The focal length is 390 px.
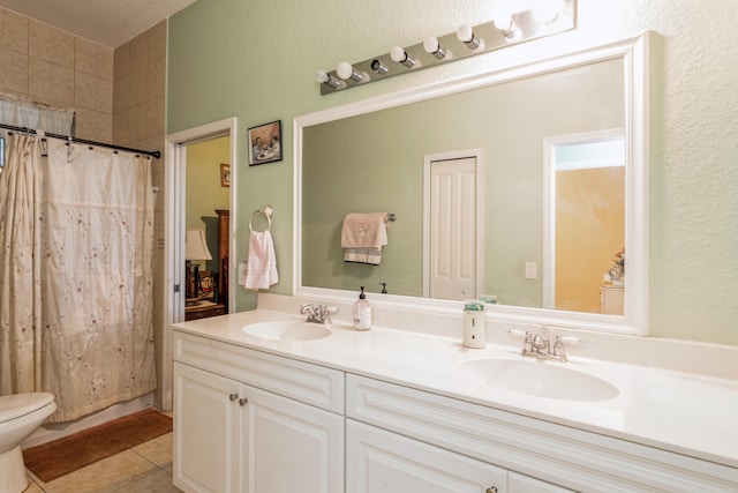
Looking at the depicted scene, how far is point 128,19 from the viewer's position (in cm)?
268

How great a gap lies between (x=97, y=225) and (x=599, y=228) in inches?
108

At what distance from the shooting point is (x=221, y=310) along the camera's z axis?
3.37 metres

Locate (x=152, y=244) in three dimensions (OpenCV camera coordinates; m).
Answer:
(-1.53, -0.02, 2.77)

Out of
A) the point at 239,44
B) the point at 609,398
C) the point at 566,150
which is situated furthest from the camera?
the point at 239,44

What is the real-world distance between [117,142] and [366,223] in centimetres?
242

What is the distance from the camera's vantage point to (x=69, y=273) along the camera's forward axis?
2357 mm

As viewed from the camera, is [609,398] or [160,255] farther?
[160,255]

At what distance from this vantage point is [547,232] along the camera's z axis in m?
1.37

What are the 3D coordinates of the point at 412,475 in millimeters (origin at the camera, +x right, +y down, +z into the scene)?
(117, 619, 1059)

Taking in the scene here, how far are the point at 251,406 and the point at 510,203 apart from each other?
1.22m

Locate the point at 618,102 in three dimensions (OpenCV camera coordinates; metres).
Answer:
(0.80, -0.46, 1.24)

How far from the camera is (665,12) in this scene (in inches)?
46.5

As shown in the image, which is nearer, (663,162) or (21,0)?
(663,162)

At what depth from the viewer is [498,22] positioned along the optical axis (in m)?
1.36

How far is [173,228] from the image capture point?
273 centimetres

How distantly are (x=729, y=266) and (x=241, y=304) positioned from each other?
214 cm

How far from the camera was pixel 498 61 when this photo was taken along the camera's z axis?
1.46m

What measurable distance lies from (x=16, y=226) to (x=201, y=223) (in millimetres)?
1548

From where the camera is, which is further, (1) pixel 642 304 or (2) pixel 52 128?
(2) pixel 52 128

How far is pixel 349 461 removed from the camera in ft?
3.88

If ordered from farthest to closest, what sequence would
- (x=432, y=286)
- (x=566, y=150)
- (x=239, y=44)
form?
(x=239, y=44)
(x=432, y=286)
(x=566, y=150)

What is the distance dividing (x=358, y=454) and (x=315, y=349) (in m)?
0.36
